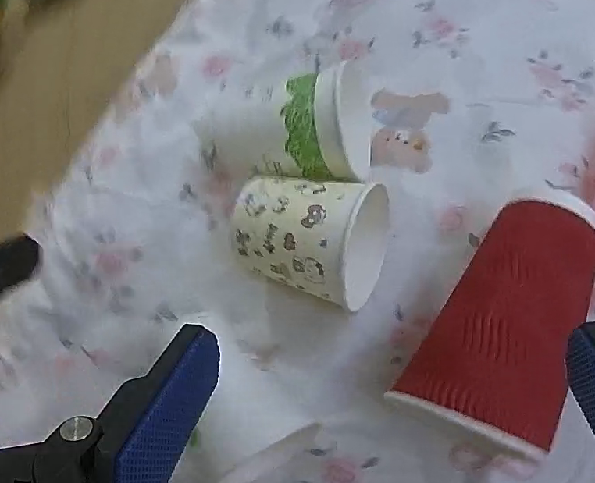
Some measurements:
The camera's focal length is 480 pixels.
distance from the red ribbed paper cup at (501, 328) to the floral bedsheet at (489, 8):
26.4 cm.
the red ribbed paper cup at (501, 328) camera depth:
19.3 cm.
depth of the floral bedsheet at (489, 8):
32.2 cm.
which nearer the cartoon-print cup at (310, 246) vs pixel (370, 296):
The cartoon-print cup at (310, 246).
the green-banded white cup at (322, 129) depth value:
25.1 cm.
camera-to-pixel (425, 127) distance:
30.5 cm.
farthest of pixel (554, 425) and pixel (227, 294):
Pixel (227, 294).
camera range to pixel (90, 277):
31.4 cm.
